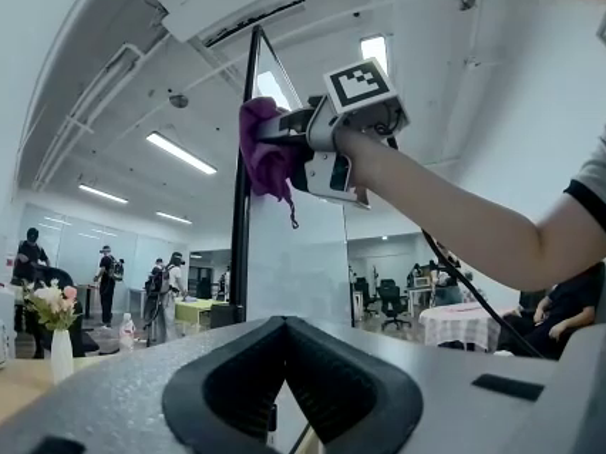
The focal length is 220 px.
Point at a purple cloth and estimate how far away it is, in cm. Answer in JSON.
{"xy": [270, 165], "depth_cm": 27.6}
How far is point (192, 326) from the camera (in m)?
2.998
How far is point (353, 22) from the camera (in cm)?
160.5
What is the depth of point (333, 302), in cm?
76.4
